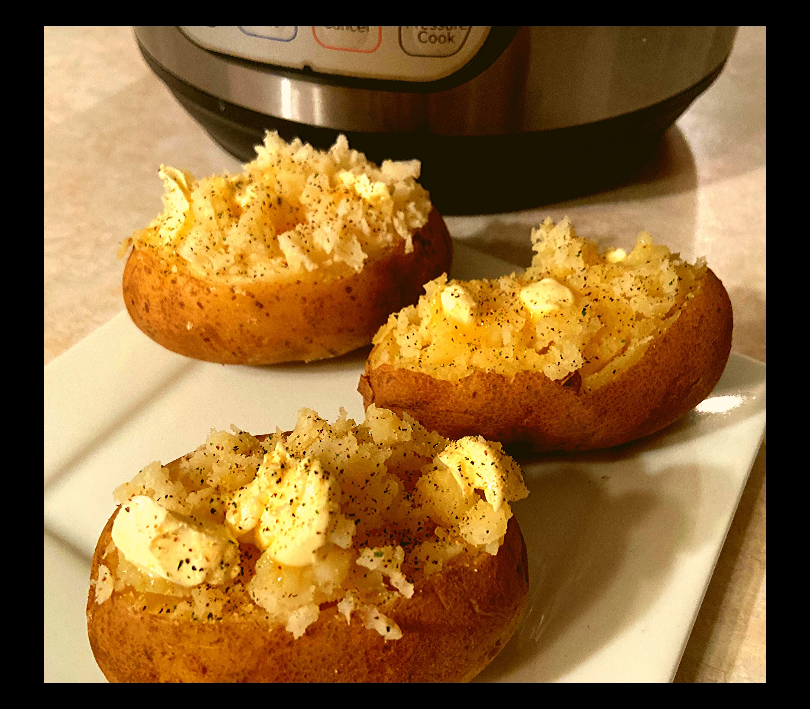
The width of the baked potato @ 313,559 is 0.069 m.
The estimated length of the baked potato @ 313,559 is 0.112 m.
A ruler laid along the butter pat @ 174,544 would read about 0.033 m.
